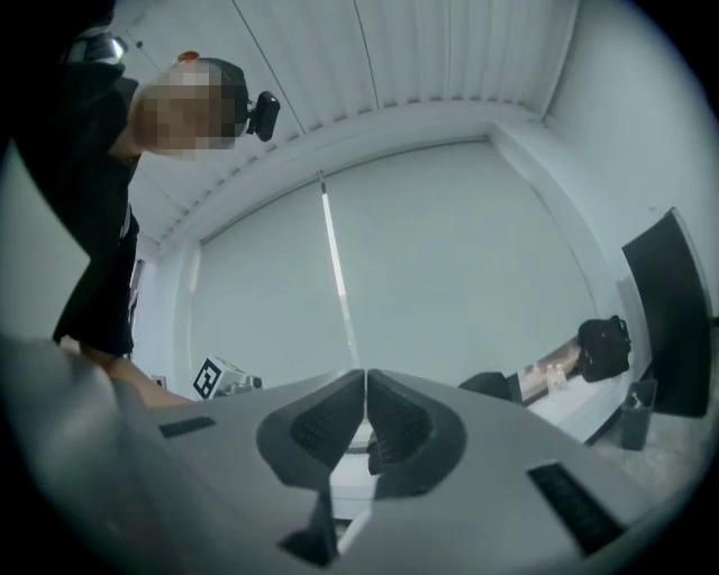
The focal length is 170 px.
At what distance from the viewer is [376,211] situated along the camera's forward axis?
114.3 centimetres

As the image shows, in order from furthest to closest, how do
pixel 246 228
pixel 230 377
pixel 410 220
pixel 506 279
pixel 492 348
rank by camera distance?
pixel 246 228 → pixel 410 220 → pixel 506 279 → pixel 492 348 → pixel 230 377

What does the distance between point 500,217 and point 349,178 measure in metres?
1.222

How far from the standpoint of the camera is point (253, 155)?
1232 mm

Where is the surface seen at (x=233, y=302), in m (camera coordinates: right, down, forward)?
(-1.104, 0.132, 1.186)

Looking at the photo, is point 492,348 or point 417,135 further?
point 417,135

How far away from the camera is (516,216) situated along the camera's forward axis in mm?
929

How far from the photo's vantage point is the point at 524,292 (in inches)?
31.17

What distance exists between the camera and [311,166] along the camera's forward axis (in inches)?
52.16

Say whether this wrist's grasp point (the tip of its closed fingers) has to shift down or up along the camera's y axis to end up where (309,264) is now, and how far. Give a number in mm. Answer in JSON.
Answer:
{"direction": "up", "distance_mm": 206}

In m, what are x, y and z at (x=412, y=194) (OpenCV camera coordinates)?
(0.339, -0.675, 1.132)

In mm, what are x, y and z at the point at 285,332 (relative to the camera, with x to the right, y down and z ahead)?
(-523, 301, 1017)

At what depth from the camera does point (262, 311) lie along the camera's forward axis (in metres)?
1.100

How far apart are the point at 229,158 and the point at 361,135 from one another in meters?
1.299

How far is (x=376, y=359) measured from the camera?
0.869 metres

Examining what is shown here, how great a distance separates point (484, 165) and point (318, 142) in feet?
4.795

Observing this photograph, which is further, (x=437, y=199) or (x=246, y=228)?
(x=246, y=228)

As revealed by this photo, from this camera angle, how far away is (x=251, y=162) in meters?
1.285

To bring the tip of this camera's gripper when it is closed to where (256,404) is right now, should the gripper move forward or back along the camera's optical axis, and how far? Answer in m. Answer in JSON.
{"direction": "back", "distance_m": 0.050}

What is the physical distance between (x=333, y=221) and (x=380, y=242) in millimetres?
408

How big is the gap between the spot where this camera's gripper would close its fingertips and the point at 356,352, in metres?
0.855

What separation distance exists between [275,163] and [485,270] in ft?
6.106

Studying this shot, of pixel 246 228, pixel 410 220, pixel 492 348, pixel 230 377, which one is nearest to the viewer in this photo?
pixel 230 377

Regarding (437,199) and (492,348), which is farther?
(437,199)

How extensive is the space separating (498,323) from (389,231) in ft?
2.814

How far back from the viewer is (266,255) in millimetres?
1240

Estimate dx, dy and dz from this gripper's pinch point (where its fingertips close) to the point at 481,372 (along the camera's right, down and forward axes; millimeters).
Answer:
(550, 353, 556)
